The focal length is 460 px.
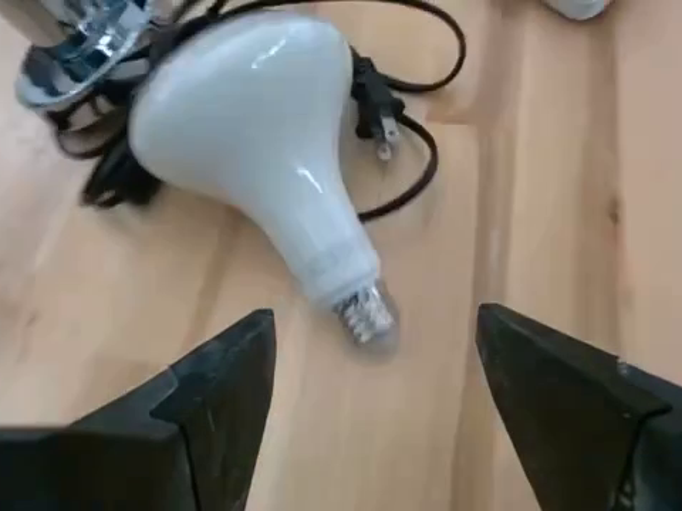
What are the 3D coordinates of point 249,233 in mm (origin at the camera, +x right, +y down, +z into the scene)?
(-42, -10, 209)

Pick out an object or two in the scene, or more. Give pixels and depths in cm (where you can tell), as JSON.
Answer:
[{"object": "black cord", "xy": [432, 152]}, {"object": "frosted-white lightbulb", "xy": [255, 98], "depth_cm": 16.3}]

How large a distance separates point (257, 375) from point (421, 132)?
15.7 cm

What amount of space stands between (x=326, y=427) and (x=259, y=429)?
0.277 feet

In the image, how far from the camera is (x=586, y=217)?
19.2 centimetres

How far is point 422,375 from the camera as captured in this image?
17.5 centimetres

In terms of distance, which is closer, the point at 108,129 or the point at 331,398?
the point at 331,398

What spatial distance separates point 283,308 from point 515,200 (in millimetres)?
110

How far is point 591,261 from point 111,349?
7.98 inches

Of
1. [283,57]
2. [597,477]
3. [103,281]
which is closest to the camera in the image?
[597,477]

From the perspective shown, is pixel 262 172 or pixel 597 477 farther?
pixel 262 172

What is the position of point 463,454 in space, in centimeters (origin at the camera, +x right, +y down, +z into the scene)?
(4.3, 7.1, 16.3)

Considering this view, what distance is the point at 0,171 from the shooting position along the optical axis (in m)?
0.24

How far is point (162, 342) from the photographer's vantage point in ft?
0.63

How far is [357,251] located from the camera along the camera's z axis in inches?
6.83

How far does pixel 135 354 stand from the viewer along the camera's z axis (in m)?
0.19

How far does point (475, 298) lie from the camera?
7.28 inches

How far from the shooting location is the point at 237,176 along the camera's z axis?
0.17 m
